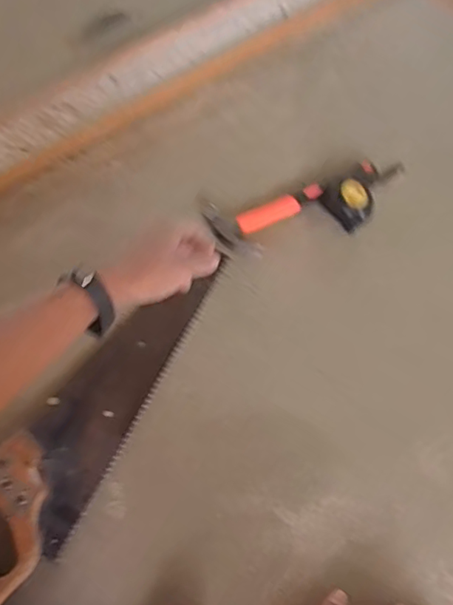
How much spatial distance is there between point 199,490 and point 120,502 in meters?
0.090

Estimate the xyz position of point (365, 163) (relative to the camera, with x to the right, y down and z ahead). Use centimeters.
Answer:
(19.7, -19.8, 87.7)

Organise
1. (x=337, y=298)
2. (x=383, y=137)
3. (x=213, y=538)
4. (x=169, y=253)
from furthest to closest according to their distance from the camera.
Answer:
1. (x=383, y=137)
2. (x=337, y=298)
3. (x=213, y=538)
4. (x=169, y=253)

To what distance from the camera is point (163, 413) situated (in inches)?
25.83

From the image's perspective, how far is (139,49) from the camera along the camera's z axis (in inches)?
38.56

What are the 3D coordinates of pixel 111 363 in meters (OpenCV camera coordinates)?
(-0.145, 0.077, 0.685)

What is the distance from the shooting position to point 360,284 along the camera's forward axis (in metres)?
0.801

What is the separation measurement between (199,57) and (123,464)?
69.7 cm

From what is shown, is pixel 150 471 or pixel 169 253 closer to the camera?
pixel 169 253

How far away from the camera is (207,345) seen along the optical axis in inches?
27.77

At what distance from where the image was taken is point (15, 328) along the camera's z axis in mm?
405

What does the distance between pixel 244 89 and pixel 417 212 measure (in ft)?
1.128

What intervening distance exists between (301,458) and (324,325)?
0.183 metres

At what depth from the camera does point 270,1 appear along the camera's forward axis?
41.74 inches

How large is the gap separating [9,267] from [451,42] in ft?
2.761

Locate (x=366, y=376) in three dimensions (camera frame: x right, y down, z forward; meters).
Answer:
(0.174, 0.097, 0.740)

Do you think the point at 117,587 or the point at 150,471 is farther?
the point at 150,471

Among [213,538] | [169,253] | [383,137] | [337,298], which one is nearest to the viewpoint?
[169,253]

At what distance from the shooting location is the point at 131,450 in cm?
63.0

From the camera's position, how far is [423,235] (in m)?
0.857

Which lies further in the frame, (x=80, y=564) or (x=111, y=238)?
(x=111, y=238)

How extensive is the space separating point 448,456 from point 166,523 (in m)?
0.349

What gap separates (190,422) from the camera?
656 mm
